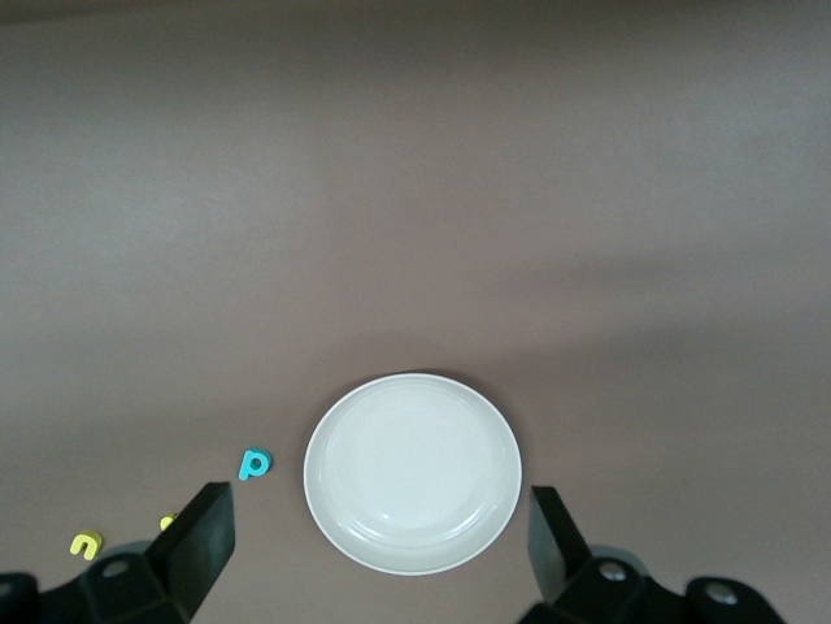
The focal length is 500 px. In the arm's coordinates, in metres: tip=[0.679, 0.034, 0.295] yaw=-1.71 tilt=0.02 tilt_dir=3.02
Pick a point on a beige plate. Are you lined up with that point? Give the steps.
Beige plate: at (414, 471)
Where the gripper would land: (403, 334)
Error right in the picture ≈ 0.009 m
Error up in the picture ≈ -0.131 m
Picture right, in the arm's axes = (cos(yaw), sin(yaw)) = (cos(-1.71), sin(-1.71)) = (-0.139, -0.990)
Picture up, in the arm's axes = (-sin(yaw), cos(yaw)) = (0.990, -0.139)
Move = error right × picture right + error up × picture up = 0.009 × (-0.139, -0.990) + (-0.131) × (0.990, -0.139) = (-0.131, 0.009) m
Target = tip + move = (0.679, 0.034) + (-0.131, 0.009) = (0.548, 0.043) m
Length of the move = √((-0.131)² + 0.009²) = 0.131 m
Lined up (within 0.02 m)? 0.131 ≥ 0.02, so no
